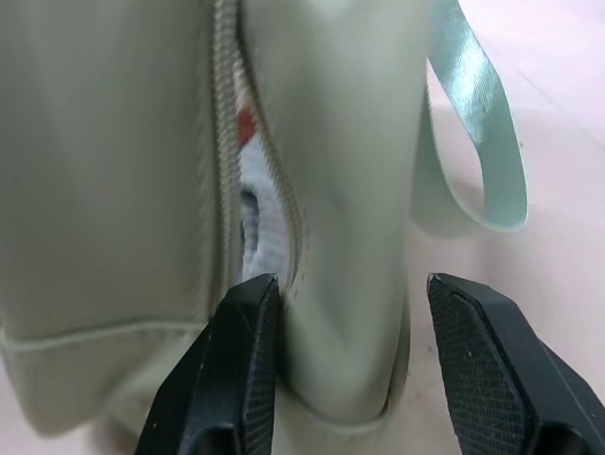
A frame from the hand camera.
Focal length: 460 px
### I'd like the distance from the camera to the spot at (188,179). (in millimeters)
That's 79 mm.

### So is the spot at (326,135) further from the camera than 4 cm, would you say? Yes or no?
Yes

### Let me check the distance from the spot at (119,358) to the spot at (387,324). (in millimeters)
~55 mm

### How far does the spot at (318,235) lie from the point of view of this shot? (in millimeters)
Its depth is about 77 mm.

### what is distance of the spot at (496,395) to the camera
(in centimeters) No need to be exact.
The spot at (496,395) sits about 6 cm away.

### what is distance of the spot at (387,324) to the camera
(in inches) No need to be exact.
It's about 3 in away.

